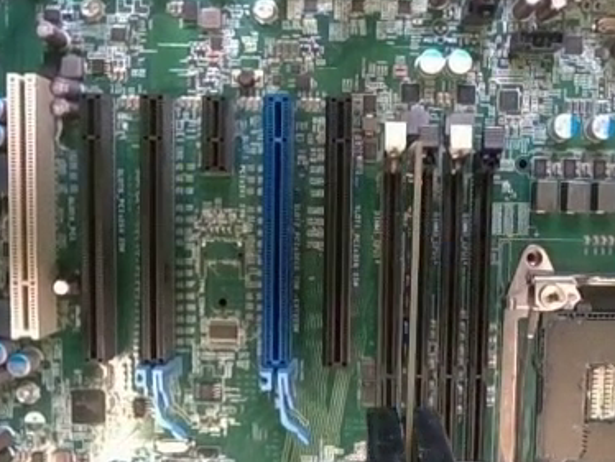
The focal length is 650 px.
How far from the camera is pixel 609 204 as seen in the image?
0.686ft

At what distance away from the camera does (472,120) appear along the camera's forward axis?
8.22 inches

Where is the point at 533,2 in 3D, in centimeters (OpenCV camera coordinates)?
(7.2, -7.3, 20.3)

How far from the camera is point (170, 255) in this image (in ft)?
0.723

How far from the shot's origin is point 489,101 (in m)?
0.215

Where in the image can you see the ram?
(415,275)

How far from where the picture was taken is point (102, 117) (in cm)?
21.4

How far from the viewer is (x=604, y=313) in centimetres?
21.4

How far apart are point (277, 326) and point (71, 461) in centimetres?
8.7

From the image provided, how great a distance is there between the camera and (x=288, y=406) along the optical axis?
21.3 centimetres

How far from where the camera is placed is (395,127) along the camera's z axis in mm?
198

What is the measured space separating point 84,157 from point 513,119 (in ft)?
0.465

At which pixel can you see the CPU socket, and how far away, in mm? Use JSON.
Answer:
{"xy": [610, 382], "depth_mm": 216}

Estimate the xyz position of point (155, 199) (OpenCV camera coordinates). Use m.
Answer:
(-0.049, -0.010, 0.214)

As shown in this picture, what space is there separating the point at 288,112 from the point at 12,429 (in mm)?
145

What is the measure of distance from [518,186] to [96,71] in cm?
14.7
